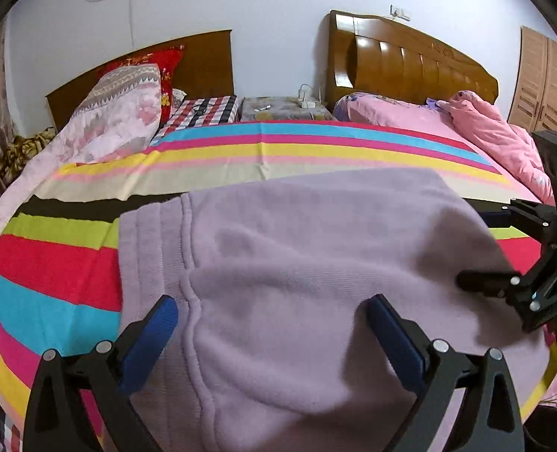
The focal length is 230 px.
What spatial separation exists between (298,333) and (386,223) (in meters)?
0.11

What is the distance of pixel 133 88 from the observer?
77.4 centimetres

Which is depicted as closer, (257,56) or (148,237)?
(148,237)

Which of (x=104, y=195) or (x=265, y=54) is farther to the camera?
(x=265, y=54)

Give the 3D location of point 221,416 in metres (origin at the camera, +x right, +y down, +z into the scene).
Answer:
(-0.025, 0.086, 0.075)

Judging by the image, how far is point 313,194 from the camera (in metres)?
0.17

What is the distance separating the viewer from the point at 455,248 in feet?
0.49

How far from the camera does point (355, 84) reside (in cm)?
116.1

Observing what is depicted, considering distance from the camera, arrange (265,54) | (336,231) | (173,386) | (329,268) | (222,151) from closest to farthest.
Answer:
(173,386) → (329,268) → (336,231) → (222,151) → (265,54)

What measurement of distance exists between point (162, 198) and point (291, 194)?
162 mm

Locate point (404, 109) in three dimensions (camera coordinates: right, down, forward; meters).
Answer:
(0.675, -0.626, 0.989)

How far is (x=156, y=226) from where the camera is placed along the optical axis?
0.436 ft

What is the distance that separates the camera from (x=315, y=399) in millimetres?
80

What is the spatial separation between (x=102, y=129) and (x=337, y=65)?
1339mm

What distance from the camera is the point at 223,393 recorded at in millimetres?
82

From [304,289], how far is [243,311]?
0.03 metres

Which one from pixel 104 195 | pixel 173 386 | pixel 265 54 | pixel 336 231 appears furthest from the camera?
pixel 265 54

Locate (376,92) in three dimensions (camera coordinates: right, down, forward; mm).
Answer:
(623, -848, 1195)

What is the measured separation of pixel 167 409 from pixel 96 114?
50.09 inches

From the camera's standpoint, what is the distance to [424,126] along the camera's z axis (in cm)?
83.1

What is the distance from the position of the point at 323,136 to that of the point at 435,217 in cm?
26.3

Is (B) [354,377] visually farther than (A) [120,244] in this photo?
No

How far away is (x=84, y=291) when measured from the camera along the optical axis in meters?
0.15
